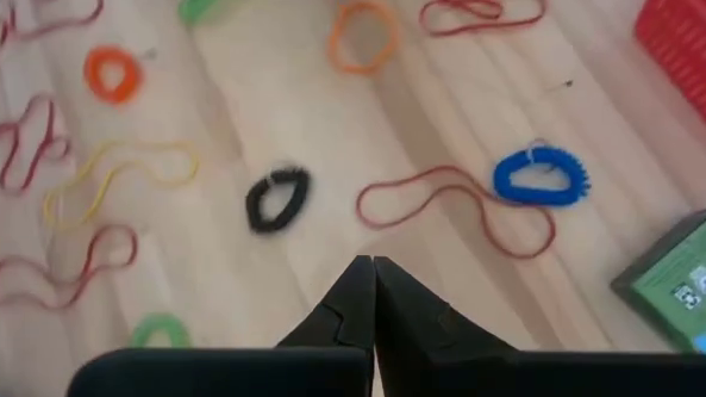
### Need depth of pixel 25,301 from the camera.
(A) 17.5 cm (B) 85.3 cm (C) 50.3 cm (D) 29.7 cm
(D)

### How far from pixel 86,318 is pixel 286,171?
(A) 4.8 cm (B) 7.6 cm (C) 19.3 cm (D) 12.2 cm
(C)

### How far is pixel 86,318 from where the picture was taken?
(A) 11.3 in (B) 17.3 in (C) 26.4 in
(A)

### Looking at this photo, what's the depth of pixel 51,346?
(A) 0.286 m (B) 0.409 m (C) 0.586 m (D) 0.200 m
(A)

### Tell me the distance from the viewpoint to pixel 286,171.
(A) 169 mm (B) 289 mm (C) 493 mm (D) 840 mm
(B)

